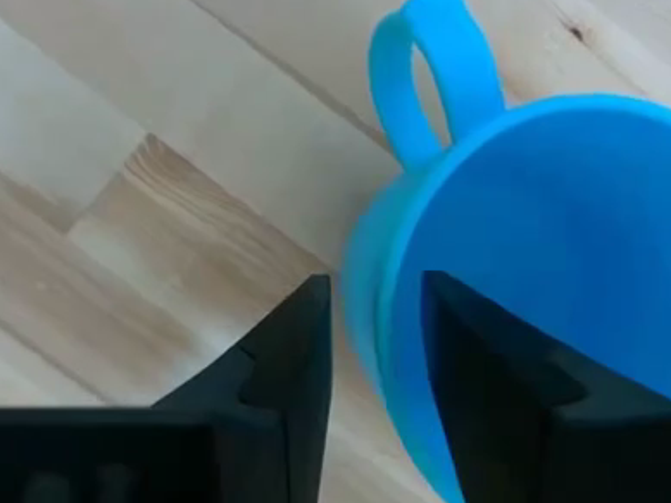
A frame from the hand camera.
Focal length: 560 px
In top-left-origin pixel coordinates, would checking whether the y of the blue mug at (587, 209) exceeds the y of the handle at (433, 24) return true?
Answer: Yes
Starting at the blue mug at (587, 209) in the picture, which direction, left or right, leads horizontally to the handle at (433, 24)?
Answer: Left
Measuring distance in pixels from the image's bottom edge, which of the blue mug at (587, 209) or the handle at (433, 24) is farther?
Answer: The handle
Would a robot be mistaken if it reported that the blue mug at (587, 209) appears left of the handle at (433, 24) in the camera image?
Answer: Yes
